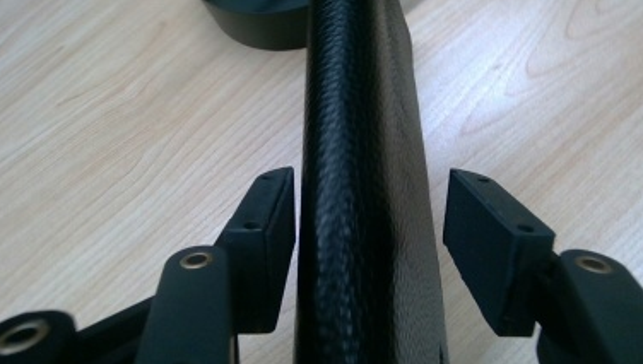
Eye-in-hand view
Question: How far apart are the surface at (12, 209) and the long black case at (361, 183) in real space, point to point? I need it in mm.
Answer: Estimated: 265 mm.

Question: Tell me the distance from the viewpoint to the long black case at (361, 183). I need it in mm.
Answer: 82 mm from the camera.

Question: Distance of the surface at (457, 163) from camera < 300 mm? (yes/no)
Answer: Yes

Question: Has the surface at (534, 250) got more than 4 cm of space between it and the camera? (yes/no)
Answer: Yes

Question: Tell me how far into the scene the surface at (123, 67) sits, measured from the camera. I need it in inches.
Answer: The surface at (123, 67) sits about 10.7 in away.

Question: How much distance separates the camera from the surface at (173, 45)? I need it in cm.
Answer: That's 26.6 cm.

